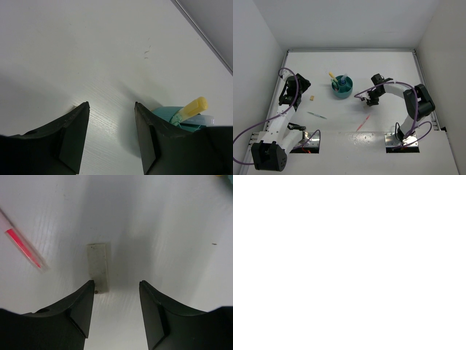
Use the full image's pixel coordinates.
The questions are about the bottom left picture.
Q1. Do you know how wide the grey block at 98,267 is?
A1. about 2.0 cm

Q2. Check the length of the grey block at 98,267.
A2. about 5.4 cm

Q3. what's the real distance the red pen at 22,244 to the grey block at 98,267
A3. about 8.2 cm

